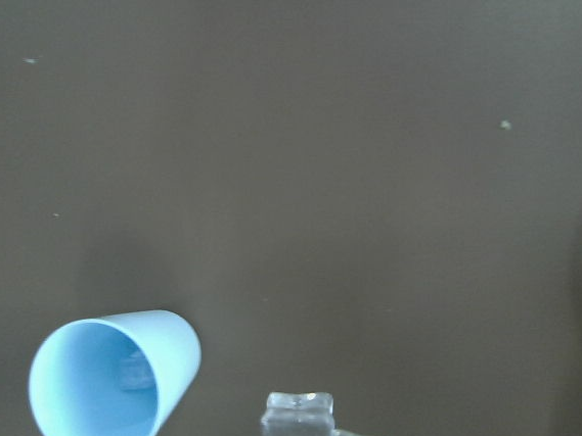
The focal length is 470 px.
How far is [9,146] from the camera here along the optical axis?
1.143 ft

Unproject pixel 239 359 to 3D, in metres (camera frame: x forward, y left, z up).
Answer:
(0.316, 0.034, -0.095)

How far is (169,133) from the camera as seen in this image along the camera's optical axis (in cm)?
32.6

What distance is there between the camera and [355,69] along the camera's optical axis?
0.304 metres

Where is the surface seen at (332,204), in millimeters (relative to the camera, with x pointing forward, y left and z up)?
(306, -27, 9)

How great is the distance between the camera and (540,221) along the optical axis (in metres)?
0.285

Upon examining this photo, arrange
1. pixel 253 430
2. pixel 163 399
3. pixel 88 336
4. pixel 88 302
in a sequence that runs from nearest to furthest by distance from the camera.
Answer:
pixel 163 399, pixel 88 336, pixel 253 430, pixel 88 302

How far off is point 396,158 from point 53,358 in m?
0.232

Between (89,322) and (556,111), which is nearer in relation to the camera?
(89,322)

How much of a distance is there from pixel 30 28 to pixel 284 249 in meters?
0.252

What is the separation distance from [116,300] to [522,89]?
30.0 cm

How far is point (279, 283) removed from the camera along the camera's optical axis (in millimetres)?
312

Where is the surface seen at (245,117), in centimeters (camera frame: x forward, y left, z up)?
(31.7, 3.0, 6.7)

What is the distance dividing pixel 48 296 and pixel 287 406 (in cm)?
26.6

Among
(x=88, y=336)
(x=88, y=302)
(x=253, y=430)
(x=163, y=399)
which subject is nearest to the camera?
(x=163, y=399)

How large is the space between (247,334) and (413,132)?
0.559 ft

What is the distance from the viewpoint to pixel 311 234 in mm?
309

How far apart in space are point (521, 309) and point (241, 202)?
0.609 ft

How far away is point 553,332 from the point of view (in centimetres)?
28.3

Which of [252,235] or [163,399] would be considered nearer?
[163,399]

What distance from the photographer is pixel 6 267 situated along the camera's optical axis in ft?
1.142

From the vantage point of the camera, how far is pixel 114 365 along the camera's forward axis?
0.311 metres

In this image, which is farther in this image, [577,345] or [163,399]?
[577,345]
